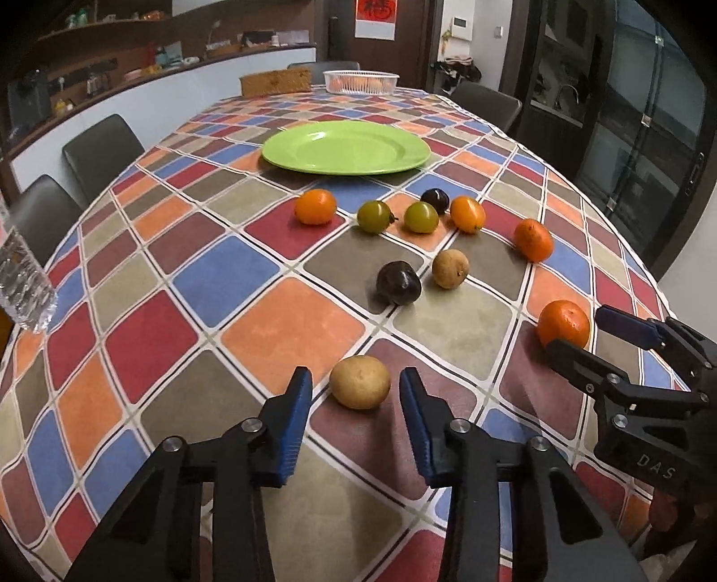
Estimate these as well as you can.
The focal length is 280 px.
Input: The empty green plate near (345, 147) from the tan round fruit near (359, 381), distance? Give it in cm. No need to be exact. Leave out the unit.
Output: 33
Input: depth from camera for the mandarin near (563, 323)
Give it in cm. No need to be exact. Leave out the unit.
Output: 13
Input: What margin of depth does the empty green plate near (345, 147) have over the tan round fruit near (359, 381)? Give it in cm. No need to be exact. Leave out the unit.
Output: 22
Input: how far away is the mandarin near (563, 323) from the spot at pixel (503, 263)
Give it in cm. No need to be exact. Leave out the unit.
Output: 9
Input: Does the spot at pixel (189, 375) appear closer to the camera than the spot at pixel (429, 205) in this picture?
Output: Yes
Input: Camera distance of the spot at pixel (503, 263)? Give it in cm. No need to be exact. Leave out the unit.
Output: 21
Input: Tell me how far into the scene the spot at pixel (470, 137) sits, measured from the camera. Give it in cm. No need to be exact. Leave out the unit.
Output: 45
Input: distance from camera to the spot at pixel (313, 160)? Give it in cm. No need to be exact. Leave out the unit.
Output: 30
